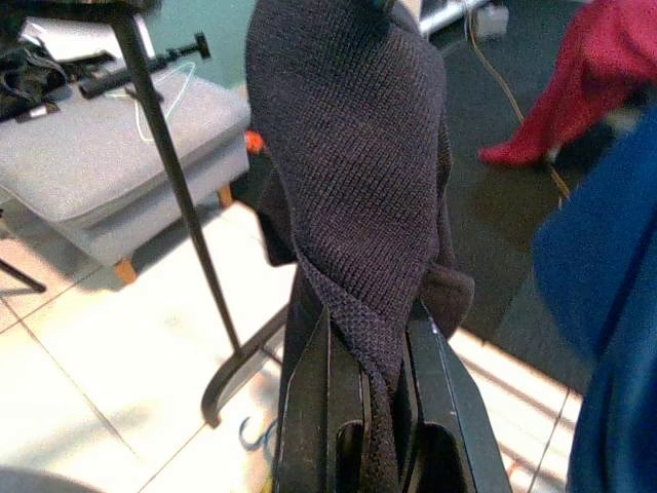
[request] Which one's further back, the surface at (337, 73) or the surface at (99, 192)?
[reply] The surface at (99, 192).
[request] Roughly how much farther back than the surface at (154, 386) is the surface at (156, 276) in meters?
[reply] 0.189 m.
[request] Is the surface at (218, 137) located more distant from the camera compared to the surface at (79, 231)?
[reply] Yep.
